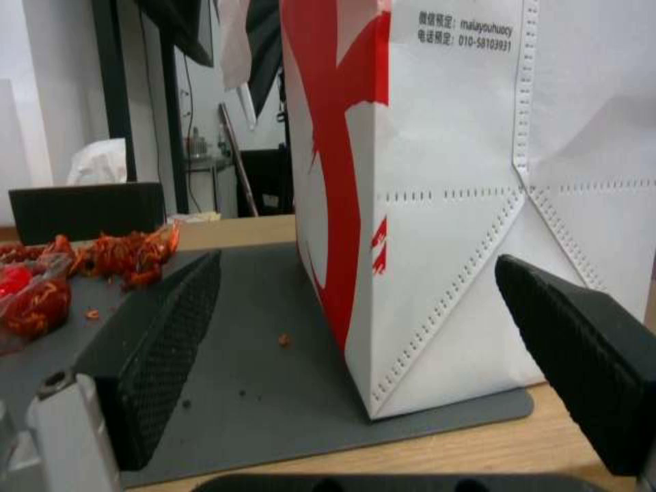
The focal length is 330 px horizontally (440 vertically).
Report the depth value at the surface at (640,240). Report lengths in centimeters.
21.1
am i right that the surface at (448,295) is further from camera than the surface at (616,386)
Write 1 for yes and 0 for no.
1
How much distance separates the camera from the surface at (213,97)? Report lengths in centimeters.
259.5
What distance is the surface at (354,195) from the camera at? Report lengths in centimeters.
18.4
